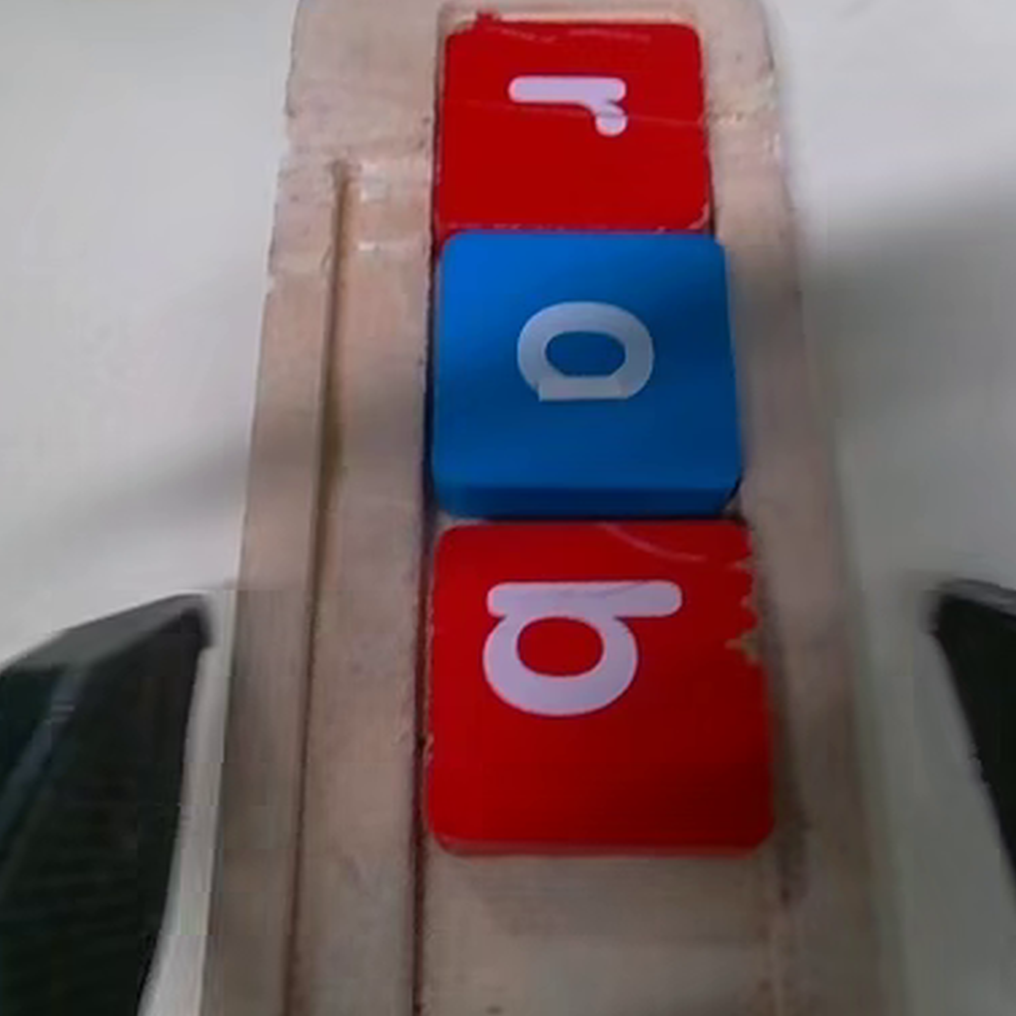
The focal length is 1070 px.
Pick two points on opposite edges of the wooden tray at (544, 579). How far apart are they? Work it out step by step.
Actual size ≈ 6.1 cm
Edge pixels: (243, 579), (842, 579)
Size in pixels = 842 - 243 = 599 px
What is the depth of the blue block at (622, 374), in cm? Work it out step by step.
Actual size ≈ 3.1 cm
Edge pixels: (435, 374), (734, 374)
Size in pixels = 734 - 435 = 299 px
Distance = focal length · actual size / size in pixels = 1070 · 3.1 / 299 = 11.1 cm
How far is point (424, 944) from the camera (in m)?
0.096
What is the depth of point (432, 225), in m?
0.122
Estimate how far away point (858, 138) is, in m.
0.131
